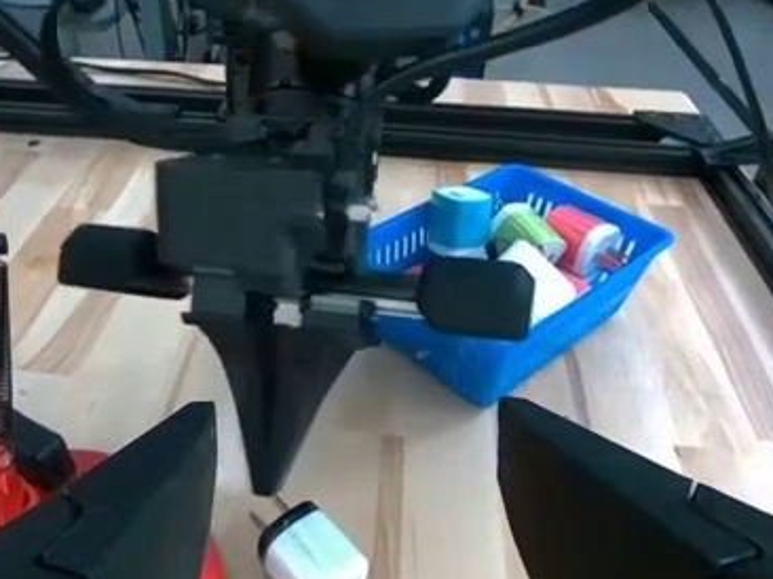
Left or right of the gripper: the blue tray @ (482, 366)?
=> The blue tray @ (482, 366) is positioned to the gripper's right.
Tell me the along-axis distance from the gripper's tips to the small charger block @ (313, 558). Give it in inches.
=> In the gripper's forward direction, the gap from the tips to the small charger block @ (313, 558) measures 4.7 in.
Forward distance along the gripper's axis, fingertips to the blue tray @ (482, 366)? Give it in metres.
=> In the gripper's forward direction, the gap from the tips to the blue tray @ (482, 366) measures 0.219 m.
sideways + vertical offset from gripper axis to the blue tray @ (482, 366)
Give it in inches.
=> The in-plane displacement from the gripper axis to the blue tray @ (482, 366) amounts to 3.0 in to the right and 3.4 in down.
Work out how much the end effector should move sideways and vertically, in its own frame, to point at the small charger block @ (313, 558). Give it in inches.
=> To line the gripper up with the small charger block @ (313, 558) in its own frame, it should move 0.3 in to the left and 4.8 in down.
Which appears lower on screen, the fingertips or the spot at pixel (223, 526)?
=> In the 2D image, the spot at pixel (223, 526) appears lower than the fingertips.
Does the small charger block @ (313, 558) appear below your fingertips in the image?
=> Yes.
